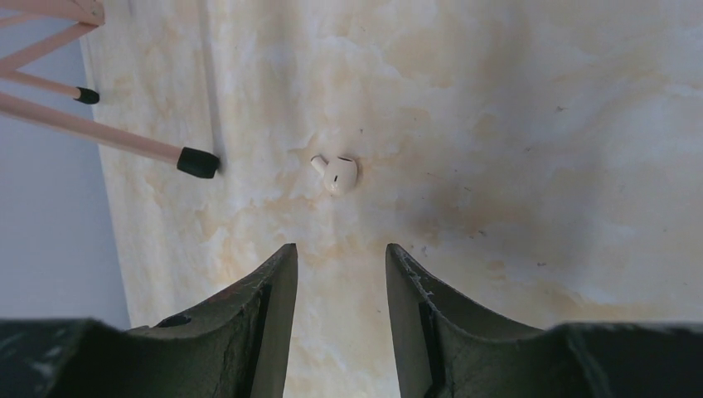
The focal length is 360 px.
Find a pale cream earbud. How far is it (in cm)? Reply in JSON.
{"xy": [337, 172], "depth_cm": 16.8}
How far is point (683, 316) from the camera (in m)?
0.098
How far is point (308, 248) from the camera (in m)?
0.209
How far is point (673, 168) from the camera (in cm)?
9.4
